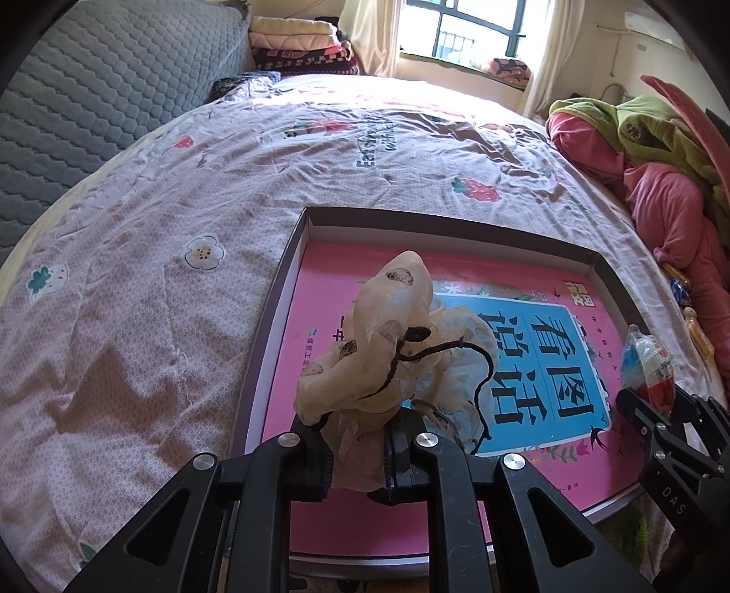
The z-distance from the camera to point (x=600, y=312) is 19.6 cm.
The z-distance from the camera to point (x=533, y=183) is 37.0 cm.
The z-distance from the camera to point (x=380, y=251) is 21.9 cm.
